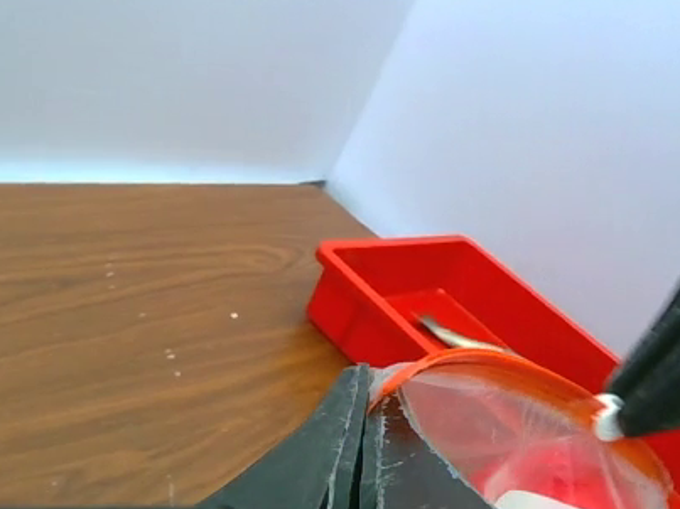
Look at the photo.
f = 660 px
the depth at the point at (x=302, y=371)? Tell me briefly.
Depth: 22.8 inches.
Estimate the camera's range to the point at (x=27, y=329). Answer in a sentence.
The depth is 19.1 inches.
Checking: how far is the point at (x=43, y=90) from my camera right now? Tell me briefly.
About 24.8 inches from the camera.
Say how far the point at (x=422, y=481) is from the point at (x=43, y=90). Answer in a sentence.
I get 25.1 inches.
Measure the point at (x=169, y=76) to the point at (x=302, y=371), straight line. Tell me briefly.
approx 13.9 inches
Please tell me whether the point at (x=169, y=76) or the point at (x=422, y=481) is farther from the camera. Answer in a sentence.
My answer is the point at (x=169, y=76).
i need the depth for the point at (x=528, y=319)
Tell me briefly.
30.6 inches or so.
